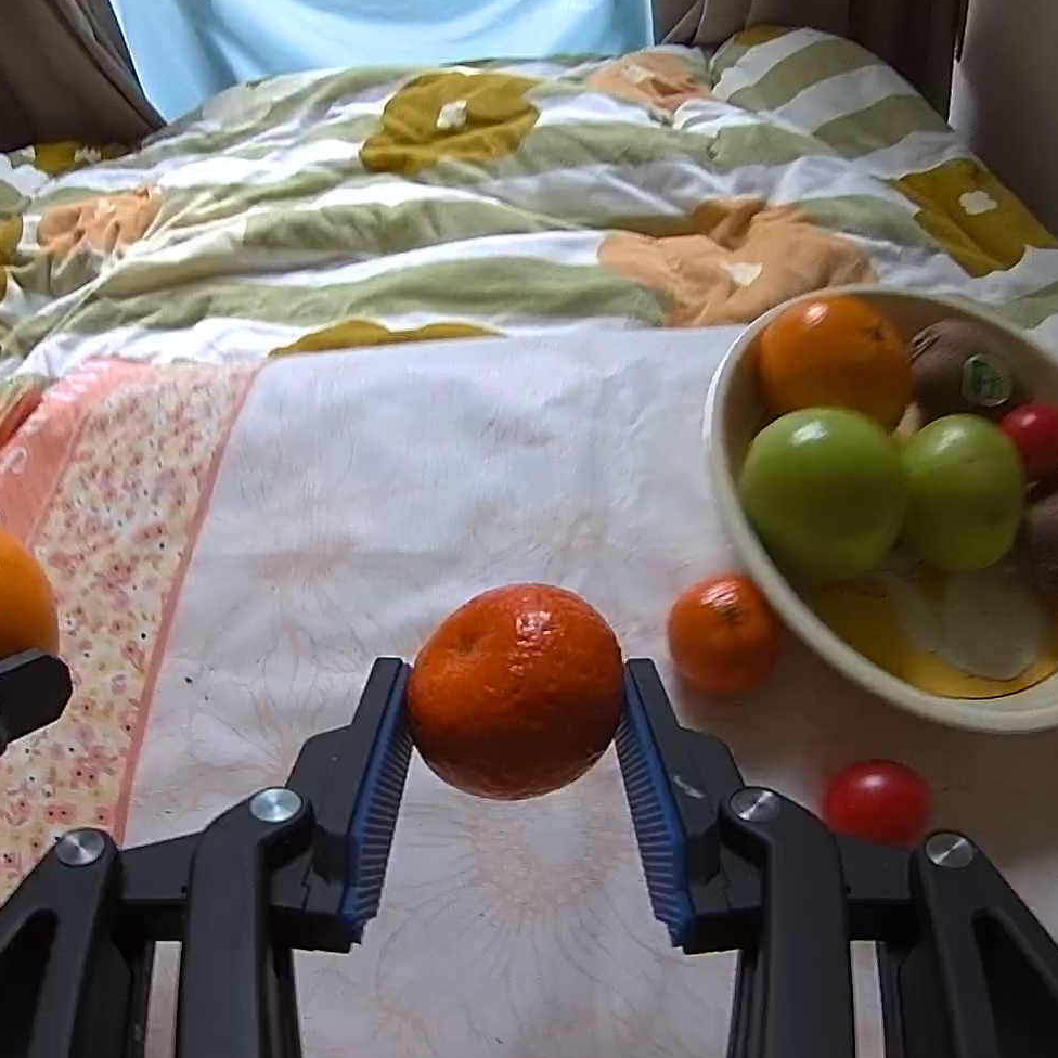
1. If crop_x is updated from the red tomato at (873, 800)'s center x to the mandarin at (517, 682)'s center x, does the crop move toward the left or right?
left
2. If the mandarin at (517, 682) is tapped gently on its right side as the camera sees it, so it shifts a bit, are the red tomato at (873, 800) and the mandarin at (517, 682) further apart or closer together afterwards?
further apart
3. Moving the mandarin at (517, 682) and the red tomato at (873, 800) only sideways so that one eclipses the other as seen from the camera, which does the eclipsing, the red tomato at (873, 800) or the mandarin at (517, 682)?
the mandarin
